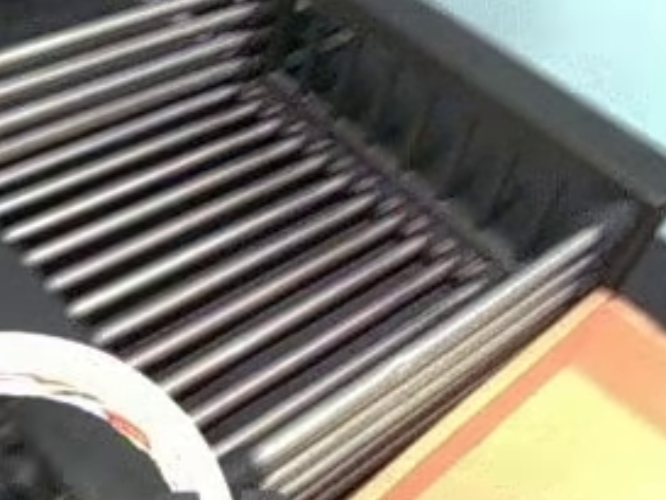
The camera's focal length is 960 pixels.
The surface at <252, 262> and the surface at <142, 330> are 2 inches apart.
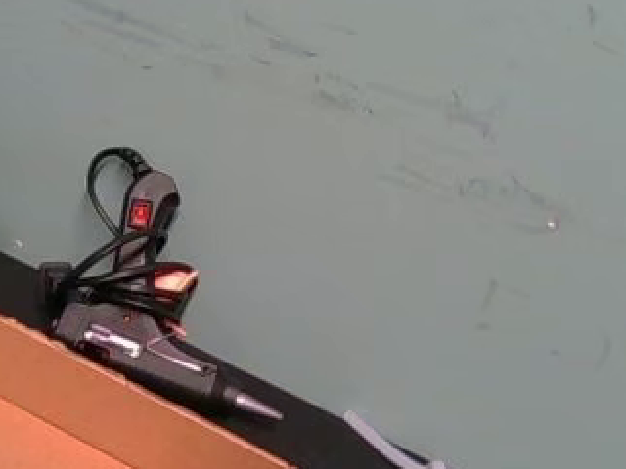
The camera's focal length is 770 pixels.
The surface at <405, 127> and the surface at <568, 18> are 3 inches apart.
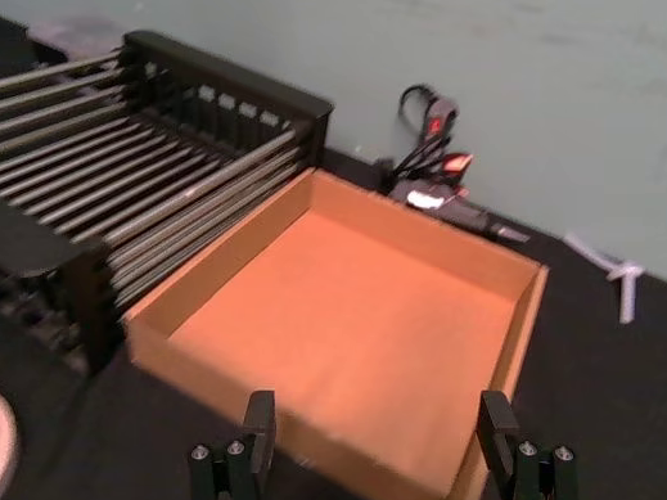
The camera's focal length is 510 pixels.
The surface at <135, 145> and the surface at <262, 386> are 11 inches apart.
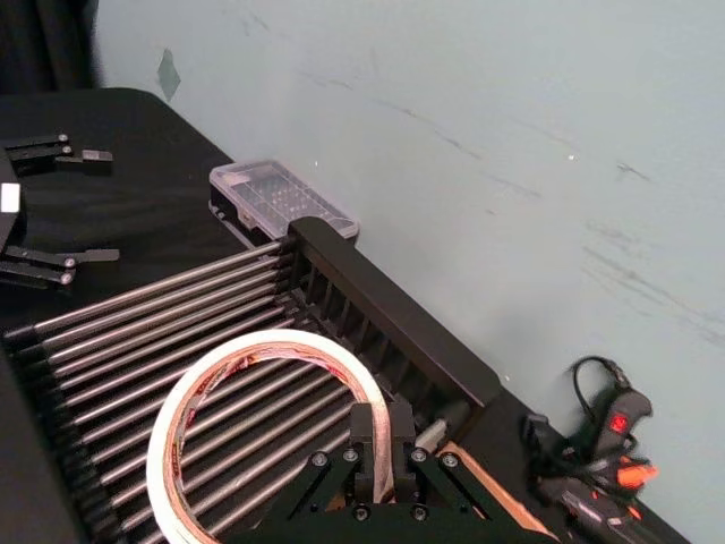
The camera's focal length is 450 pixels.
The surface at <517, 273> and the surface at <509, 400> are 5 inches apart.
